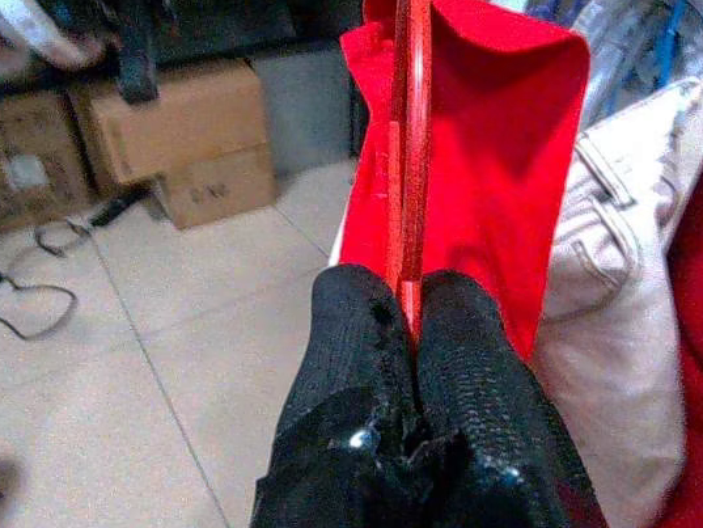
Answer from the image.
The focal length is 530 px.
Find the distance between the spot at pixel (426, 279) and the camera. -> about 0.092 m
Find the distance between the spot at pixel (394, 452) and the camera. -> about 0.058 m
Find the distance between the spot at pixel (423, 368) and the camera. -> about 0.070 m
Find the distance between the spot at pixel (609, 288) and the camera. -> about 0.355 m
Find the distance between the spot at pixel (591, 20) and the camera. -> about 0.464 m
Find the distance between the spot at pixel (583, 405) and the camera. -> about 0.413 m
